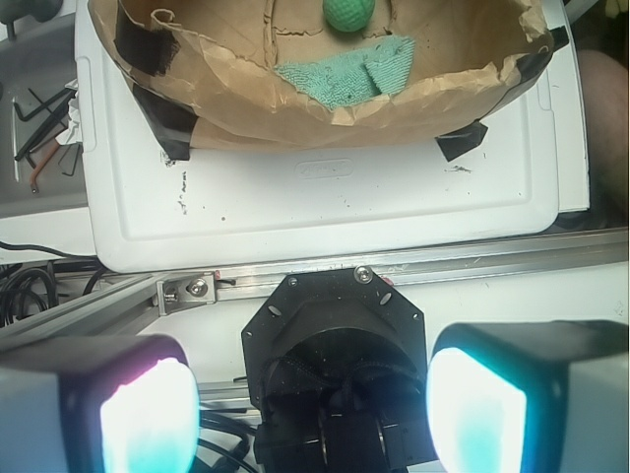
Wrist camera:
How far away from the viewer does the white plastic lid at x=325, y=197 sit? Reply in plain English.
From the lens, the white plastic lid at x=325, y=197 is about 269 mm away.

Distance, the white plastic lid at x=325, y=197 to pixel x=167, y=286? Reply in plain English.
Going straight from the white plastic lid at x=325, y=197 to pixel x=167, y=286 covers 145 mm.

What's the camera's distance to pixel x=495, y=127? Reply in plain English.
Looking through the camera, pixel x=495, y=127 is about 276 mm away.

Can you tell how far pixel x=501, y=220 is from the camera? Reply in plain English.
From the lens, pixel x=501, y=220 is about 273 mm away.

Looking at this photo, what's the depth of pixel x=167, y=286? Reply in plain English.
In this image, the depth of pixel x=167, y=286 is roughly 254 mm.

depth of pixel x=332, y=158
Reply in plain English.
Pixel x=332, y=158 has a depth from the camera of 271 mm.

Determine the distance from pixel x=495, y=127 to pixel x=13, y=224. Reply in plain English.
Straight-line distance, pixel x=495, y=127 to pixel x=13, y=224: 430 mm.

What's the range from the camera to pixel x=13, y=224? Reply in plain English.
The distance between the lens and pixel x=13, y=224 is 263 mm.

